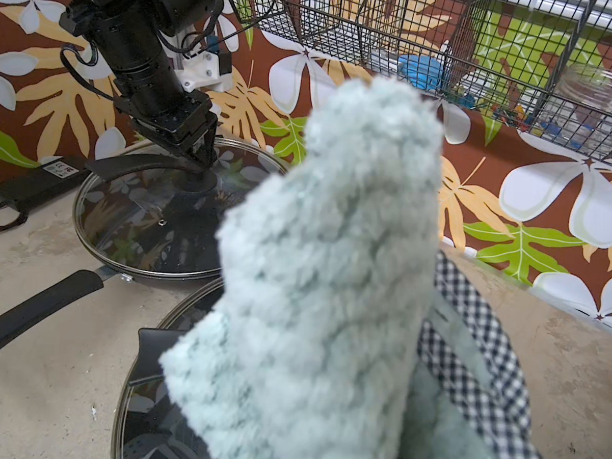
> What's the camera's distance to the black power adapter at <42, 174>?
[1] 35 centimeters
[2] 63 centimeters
2
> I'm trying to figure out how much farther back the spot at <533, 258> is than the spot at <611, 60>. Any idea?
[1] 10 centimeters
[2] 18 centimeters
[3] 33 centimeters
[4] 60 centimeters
2
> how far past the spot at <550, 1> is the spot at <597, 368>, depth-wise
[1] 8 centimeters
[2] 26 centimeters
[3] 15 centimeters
1
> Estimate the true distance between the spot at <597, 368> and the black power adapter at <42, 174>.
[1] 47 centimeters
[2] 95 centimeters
2
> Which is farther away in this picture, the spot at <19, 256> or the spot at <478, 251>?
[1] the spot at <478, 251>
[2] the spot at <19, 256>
1
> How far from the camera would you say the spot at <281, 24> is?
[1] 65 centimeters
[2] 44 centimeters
1
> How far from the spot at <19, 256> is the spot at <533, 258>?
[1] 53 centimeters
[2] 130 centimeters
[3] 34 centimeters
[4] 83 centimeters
4
